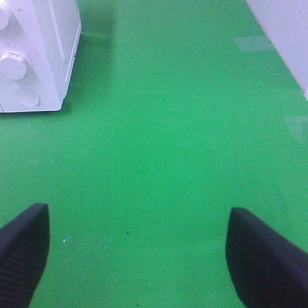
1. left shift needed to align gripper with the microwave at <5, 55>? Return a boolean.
true
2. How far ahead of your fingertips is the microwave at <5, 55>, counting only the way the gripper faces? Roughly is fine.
35 cm
